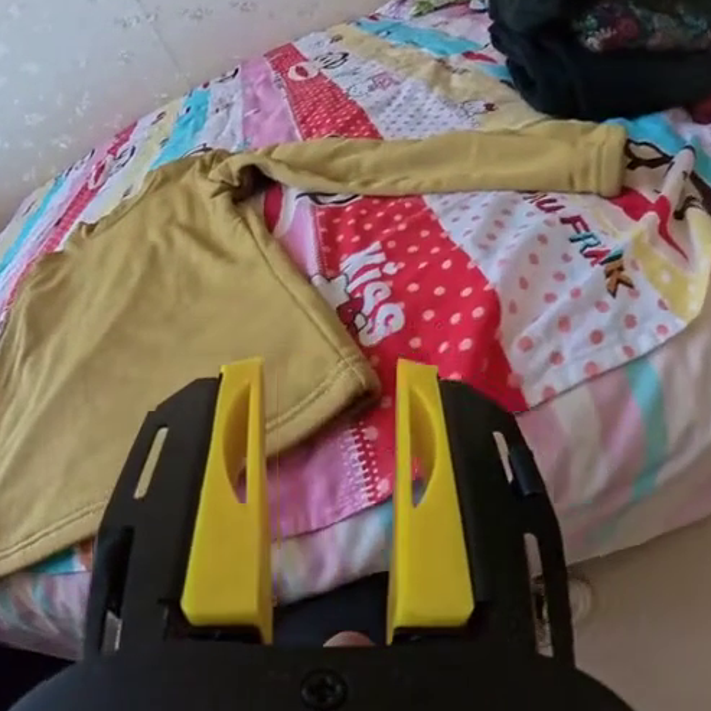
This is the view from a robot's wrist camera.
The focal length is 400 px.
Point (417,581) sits 0.063 m from the camera.
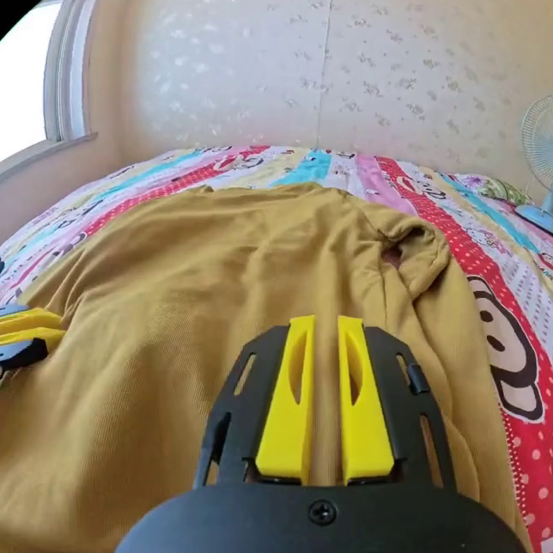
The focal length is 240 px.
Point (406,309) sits 0.173 m from the camera.
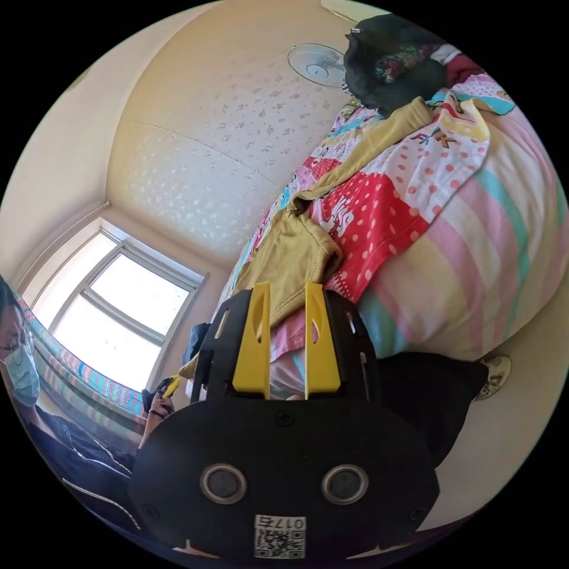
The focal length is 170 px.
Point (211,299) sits 1.817 m from the camera.
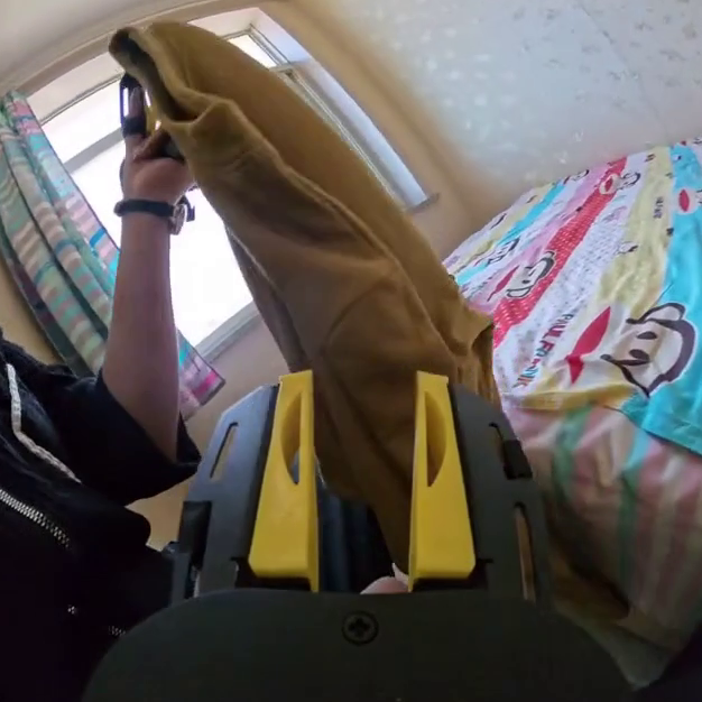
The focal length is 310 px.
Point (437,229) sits 1.767 m from the camera.
